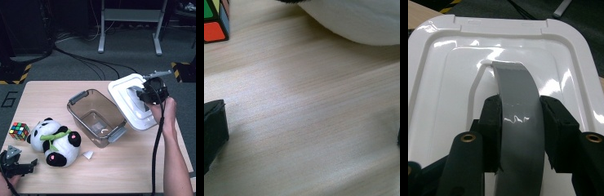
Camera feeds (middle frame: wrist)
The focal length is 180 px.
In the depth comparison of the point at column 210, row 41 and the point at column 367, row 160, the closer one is the point at column 367, row 160.
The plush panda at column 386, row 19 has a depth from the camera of 7 cm.
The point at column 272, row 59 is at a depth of 12 cm.
